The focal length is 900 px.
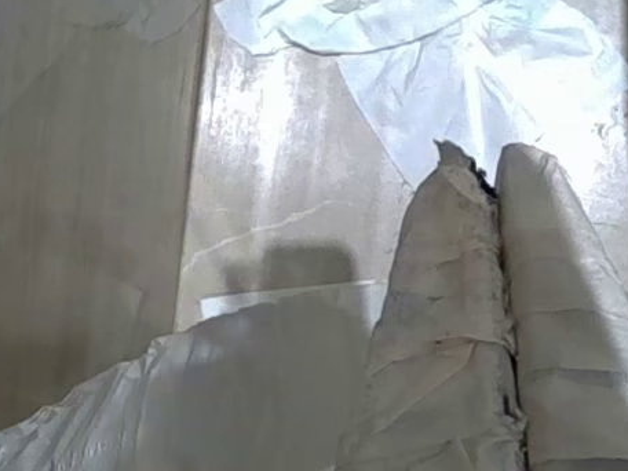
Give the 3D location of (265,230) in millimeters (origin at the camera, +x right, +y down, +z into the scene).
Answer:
(-31, -3, 612)

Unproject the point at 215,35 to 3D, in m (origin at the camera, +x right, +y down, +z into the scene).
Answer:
(-0.064, -0.134, 0.609)

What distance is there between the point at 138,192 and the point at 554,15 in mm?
289

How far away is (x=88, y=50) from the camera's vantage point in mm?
437

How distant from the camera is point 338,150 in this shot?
0.601 meters

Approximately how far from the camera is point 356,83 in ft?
1.957

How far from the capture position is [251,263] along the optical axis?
0.615 m

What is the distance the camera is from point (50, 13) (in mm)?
393

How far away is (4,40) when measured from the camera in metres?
0.357

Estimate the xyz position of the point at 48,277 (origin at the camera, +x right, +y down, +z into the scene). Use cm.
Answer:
(-12.2, 2.0, 43.1)

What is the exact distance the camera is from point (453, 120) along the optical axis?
1.933ft

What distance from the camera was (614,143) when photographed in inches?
22.67

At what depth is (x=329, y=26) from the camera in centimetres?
59.4
